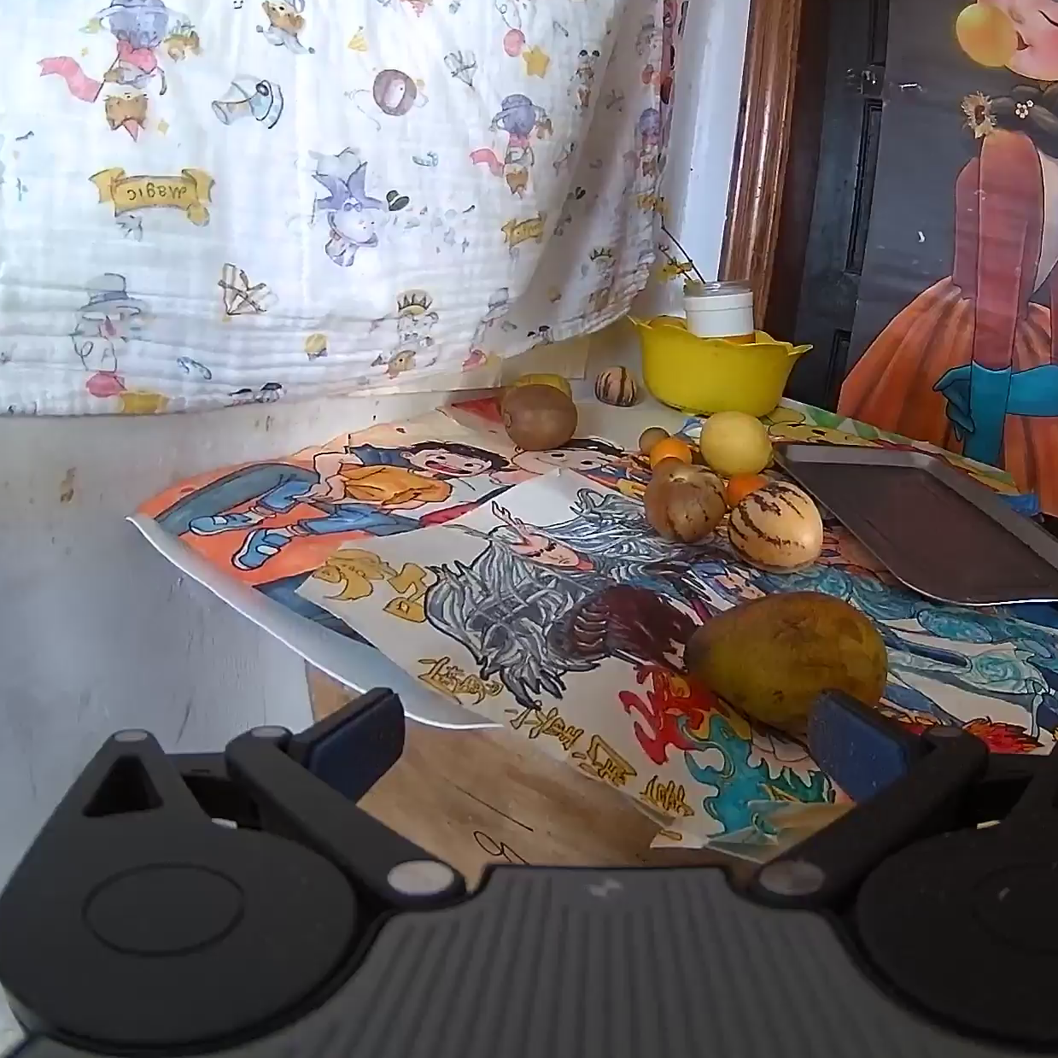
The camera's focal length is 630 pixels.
Is the grey metal tray at column 949, row 539 more or less of a hazard to an arm working on the right side of the view than to one on the left?
Options: less | more
Answer: more
If someone accidentally deleted half the image and the part of the grey metal tray at column 949, row 539 survived, which half went, right or left?
Options: right | left
Answer: left
